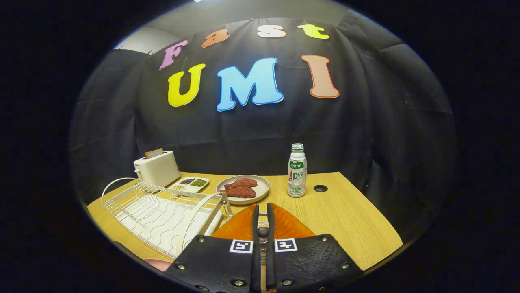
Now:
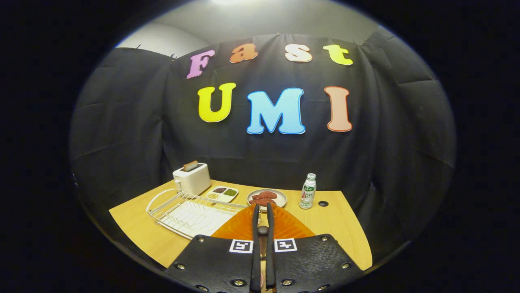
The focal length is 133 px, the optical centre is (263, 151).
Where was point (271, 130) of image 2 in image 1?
[243, 103]
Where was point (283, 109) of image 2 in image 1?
[256, 79]
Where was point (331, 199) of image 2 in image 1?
[330, 182]
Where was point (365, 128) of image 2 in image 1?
[355, 97]
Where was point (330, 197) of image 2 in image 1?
[328, 180]
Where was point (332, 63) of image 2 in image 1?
[308, 37]
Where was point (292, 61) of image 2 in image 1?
[264, 37]
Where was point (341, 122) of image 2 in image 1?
[326, 88]
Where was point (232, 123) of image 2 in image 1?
[202, 103]
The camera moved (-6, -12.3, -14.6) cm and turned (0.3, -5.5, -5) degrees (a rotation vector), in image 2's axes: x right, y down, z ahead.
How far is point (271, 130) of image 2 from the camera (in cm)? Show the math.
In image 1: (243, 103)
Lens distortion: too large to triangulate
Depth ~ 74.4 cm
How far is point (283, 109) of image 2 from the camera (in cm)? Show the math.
In image 1: (256, 79)
Lens distortion: too large to triangulate
Depth ~ 70.2 cm
